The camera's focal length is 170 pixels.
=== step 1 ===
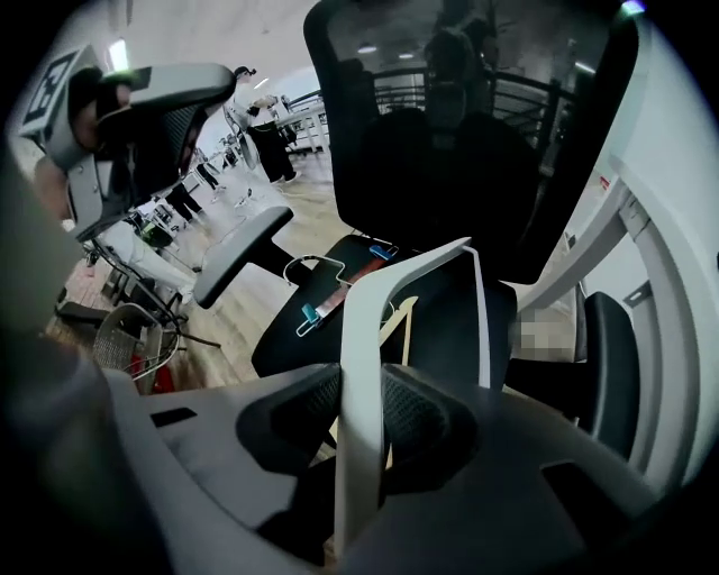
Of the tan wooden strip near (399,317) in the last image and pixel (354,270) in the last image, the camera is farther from pixel (354,270) in the last image.
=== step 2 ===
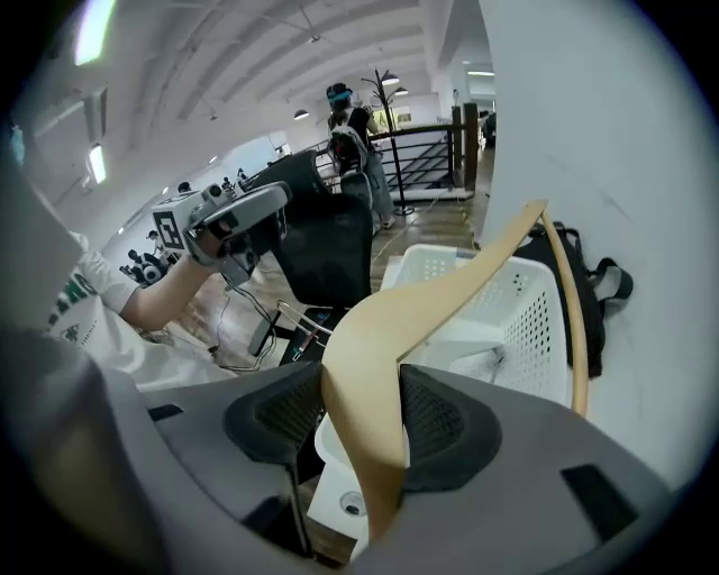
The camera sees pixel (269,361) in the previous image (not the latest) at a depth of 348 mm.
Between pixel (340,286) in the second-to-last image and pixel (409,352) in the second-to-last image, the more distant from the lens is pixel (340,286) in the second-to-last image.
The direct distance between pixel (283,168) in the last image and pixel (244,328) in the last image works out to 1899 mm.
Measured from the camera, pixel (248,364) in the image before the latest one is 875 mm away.
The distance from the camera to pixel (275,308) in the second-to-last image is 1052 mm.
